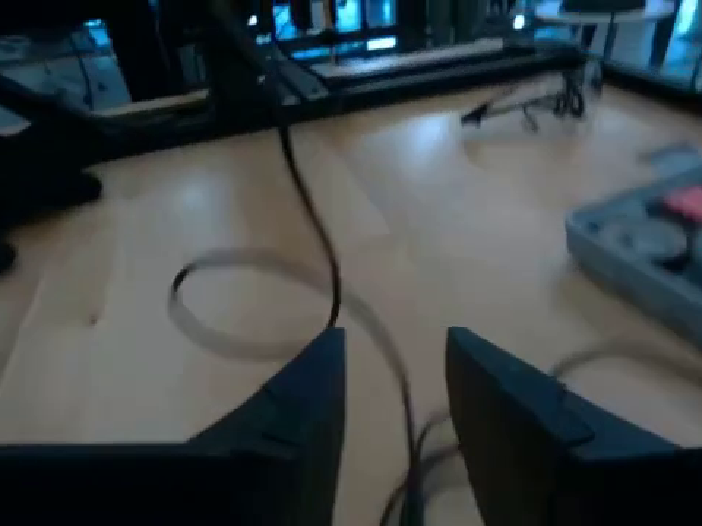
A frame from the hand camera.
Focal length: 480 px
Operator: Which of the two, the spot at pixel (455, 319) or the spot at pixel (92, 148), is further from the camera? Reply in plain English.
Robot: Seen from the camera, of the spot at pixel (455, 319) and the spot at pixel (92, 148) the further one is the spot at pixel (92, 148).
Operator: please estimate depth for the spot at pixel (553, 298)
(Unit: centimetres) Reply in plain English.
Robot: The spot at pixel (553, 298) lies at roughly 23.3 cm from the camera.
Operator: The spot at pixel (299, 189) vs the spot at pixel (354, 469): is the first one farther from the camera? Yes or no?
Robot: Yes
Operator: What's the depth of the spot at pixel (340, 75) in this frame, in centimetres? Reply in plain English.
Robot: The distance between the lens and the spot at pixel (340, 75) is 53.8 cm.
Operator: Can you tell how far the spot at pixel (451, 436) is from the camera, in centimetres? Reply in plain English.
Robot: In camera coordinates, the spot at pixel (451, 436) has a depth of 17.8 cm.
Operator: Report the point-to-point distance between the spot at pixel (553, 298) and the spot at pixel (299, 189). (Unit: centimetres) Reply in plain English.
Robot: Taking depth into account, the spot at pixel (553, 298) and the spot at pixel (299, 189) are 19.6 cm apart.
